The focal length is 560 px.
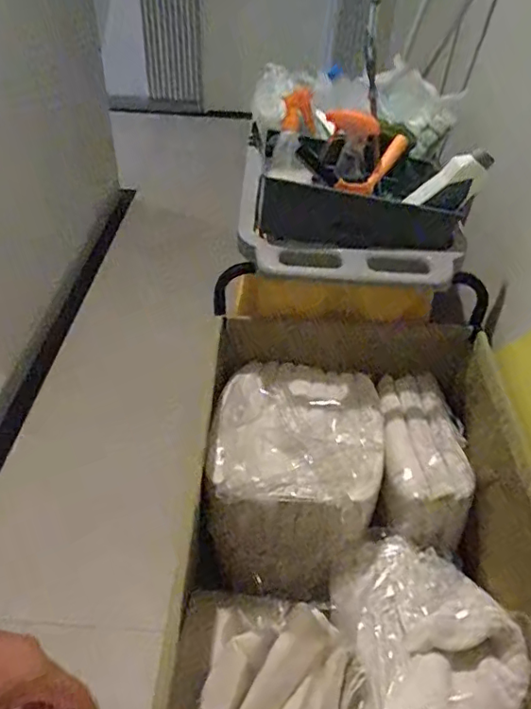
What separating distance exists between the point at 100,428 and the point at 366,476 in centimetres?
61.7

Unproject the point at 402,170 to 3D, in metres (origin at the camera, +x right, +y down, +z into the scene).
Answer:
(0.299, -0.402, 1.222)

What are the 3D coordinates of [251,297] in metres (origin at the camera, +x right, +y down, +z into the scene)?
(-0.029, -0.122, 1.190)

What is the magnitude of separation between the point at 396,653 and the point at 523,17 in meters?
1.53

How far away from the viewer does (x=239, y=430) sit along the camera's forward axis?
3.523 feet

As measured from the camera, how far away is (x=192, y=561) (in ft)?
3.98

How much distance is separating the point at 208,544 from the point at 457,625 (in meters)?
0.54

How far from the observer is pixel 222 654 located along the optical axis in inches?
39.26

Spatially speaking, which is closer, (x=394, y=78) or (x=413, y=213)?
(x=413, y=213)

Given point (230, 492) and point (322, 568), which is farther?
point (322, 568)

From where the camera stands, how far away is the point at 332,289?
3.907 ft

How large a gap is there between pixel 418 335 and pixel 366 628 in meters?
0.60

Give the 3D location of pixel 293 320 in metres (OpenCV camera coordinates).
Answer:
(0.062, -0.074, 1.235)

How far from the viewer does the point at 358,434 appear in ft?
3.52

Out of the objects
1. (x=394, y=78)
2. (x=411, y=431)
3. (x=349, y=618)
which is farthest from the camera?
(x=394, y=78)

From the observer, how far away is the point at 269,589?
1.18 m

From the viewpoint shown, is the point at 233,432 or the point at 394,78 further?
the point at 394,78

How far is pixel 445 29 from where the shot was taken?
1.48 meters

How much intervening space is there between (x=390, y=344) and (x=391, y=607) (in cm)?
53.9

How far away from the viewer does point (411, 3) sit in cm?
168.0

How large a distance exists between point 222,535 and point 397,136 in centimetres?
90.4

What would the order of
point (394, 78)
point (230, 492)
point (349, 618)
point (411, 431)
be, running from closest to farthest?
point (230, 492) < point (349, 618) < point (411, 431) < point (394, 78)

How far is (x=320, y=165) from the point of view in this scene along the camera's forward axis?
3.703 ft
